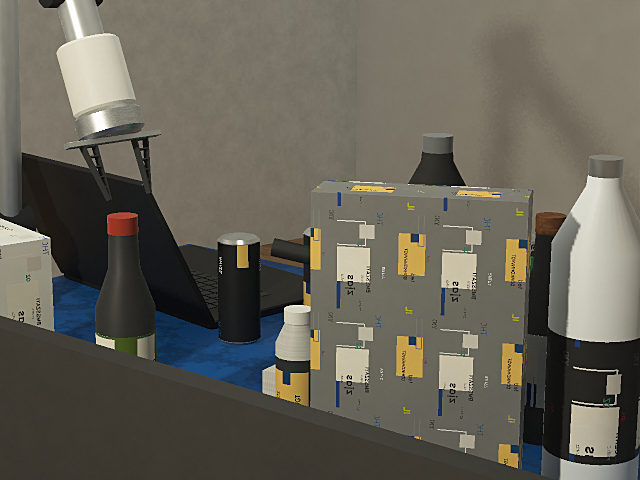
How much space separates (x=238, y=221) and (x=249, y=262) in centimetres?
329.3

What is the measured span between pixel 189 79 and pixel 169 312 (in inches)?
116.86

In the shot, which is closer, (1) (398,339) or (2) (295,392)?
(1) (398,339)

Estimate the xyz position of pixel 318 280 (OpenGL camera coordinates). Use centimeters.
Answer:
(-0.1, -3.6, -116.3)

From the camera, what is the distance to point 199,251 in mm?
2078

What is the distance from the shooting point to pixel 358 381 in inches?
46.31

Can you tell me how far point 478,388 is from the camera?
1153 mm

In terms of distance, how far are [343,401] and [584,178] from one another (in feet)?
10.916

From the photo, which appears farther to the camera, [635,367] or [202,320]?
[202,320]

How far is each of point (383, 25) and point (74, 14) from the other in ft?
11.991

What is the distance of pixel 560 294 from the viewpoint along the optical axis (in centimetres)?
117.3

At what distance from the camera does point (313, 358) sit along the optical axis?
1181 mm

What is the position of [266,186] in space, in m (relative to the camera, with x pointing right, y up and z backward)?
(-0.201, 0.201, -4.968)

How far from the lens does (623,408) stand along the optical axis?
117.7cm

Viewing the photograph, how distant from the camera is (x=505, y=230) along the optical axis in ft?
3.662

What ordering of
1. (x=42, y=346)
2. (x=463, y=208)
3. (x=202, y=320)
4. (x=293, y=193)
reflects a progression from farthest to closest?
(x=293, y=193) > (x=202, y=320) > (x=463, y=208) > (x=42, y=346)

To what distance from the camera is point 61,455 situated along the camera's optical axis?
0.957 m

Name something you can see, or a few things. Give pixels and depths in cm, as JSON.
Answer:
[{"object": "laptop", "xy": [163, 266], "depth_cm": 169.8}]
